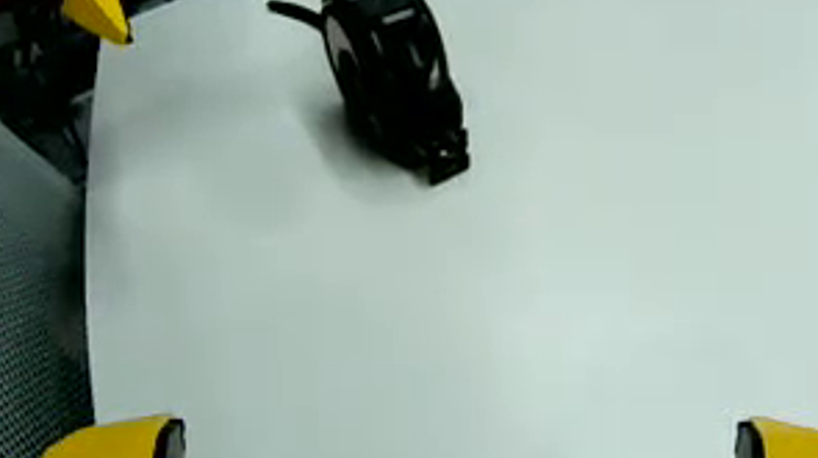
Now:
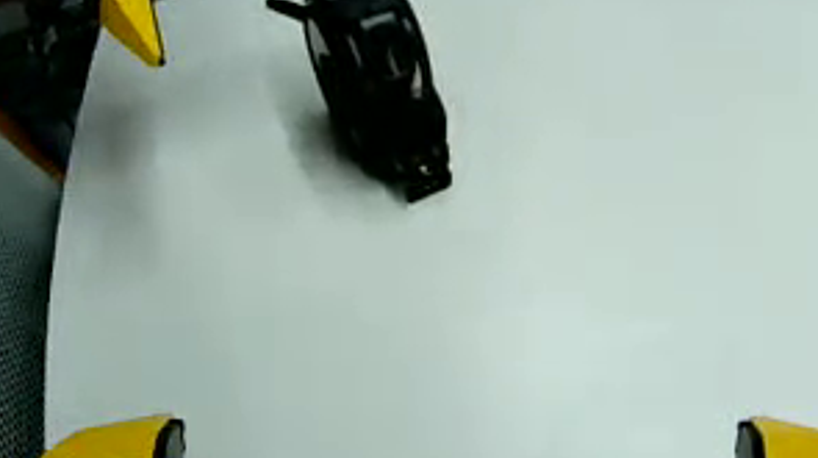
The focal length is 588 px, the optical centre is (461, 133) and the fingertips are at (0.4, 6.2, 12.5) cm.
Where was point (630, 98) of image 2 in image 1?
[628, 84]
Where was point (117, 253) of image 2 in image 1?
[149, 250]
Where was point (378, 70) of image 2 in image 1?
[399, 62]
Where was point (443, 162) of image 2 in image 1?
[461, 147]
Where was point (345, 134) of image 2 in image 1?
[364, 123]
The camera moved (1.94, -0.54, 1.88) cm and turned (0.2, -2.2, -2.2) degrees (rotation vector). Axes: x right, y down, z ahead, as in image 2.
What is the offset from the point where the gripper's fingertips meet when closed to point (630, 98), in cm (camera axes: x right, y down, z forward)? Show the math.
In image 1: (628, 84)
Lens distortion: small
With the camera's turn undone = (628, 84) rotated by (-0.2, 2.2, 2.2) degrees = (654, 92)
Disparity in x = 654 - 630 = 24 px
Pixels from centre = 654 - 461 = 193 px
Depth = (focal length × move right - pixels from centre × move ahead) / disparity = (588 × 1.94 - 193 × 1.88) / 24 = (1140.72 - 362.84) / 24 = 777.88 / 24 = 32.4 cm
Right of the camera ≈ 9.6 cm
Down from the camera ≈ -2.0 cm
From the fingertips = (right, down, depth) - fingertips = (9.6, -2.0, 32.4) - (0.4, 6.2, 12.5) = (9.2, -8.2, 19.9) cm
Is that point where the fingertips would close? no
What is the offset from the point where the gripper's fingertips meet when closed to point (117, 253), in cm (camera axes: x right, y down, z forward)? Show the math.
In image 1: (149, 250)
Lens distortion: too large to triangulate
Depth by eye ≈ 25.2 cm
Right of the camera ≈ -17.0 cm
Down from the camera ≈ 6.0 cm
From the fingertips = (right, down, depth) - fingertips = (-17.0, 6.0, 25.2) - (0.4, 6.2, 12.5) = (-17.4, -0.2, 12.7) cm
Is that point where the fingertips would close? no
